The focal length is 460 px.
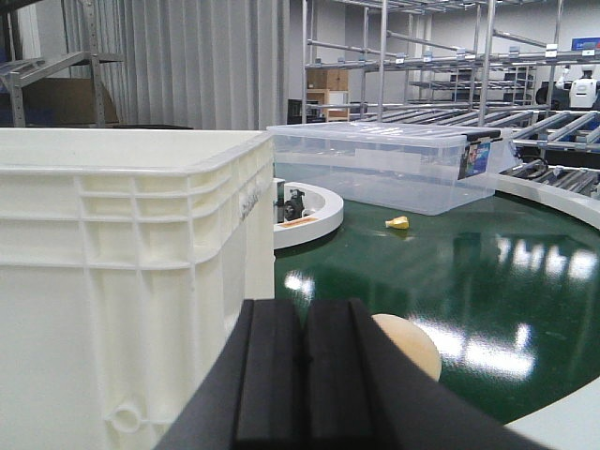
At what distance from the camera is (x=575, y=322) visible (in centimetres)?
57.4

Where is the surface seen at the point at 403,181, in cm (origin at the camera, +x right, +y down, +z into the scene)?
(27.1, -7.5, 122.1)

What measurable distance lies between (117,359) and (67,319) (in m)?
0.04

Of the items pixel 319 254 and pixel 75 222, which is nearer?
pixel 75 222

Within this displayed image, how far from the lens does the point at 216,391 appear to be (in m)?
0.08

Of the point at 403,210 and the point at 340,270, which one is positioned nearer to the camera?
the point at 340,270

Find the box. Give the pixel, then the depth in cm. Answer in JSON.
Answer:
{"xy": [132, 262], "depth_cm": 25.2}

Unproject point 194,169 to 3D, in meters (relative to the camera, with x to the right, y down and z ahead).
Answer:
(-0.056, -0.022, 0.246)

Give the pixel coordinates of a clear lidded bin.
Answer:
[393,169]

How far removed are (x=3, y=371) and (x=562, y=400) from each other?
16.47 inches

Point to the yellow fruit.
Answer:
(412, 342)

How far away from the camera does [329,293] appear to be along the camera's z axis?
634 mm

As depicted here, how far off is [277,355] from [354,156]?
125.0 cm

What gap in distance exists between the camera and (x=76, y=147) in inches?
20.61

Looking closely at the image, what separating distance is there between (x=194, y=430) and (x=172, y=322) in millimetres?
199

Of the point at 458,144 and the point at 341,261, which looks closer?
the point at 341,261

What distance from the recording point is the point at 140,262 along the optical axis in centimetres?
25.0

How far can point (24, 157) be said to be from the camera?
52.5 cm

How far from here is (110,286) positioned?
258mm

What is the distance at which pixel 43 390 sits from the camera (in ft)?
0.91
